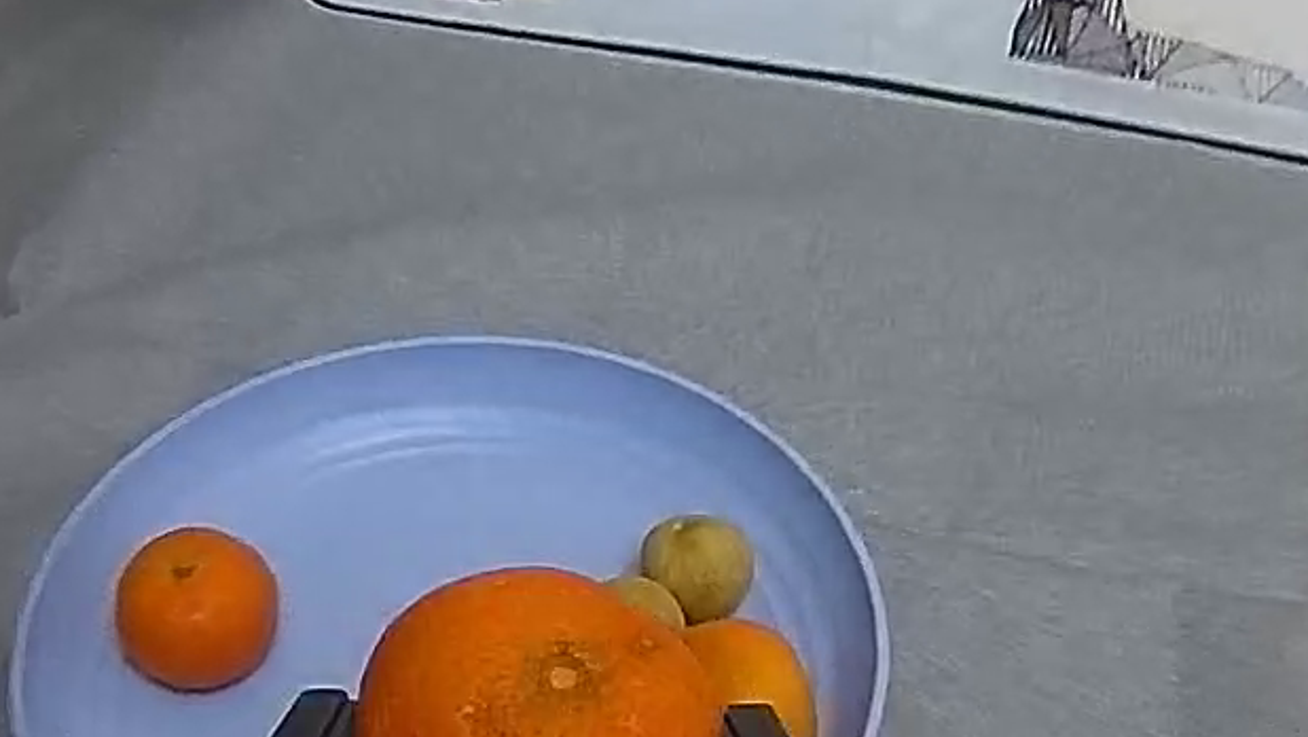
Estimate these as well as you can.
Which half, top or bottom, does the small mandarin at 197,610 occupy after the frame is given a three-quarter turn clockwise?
bottom
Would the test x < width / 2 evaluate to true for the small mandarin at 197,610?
yes
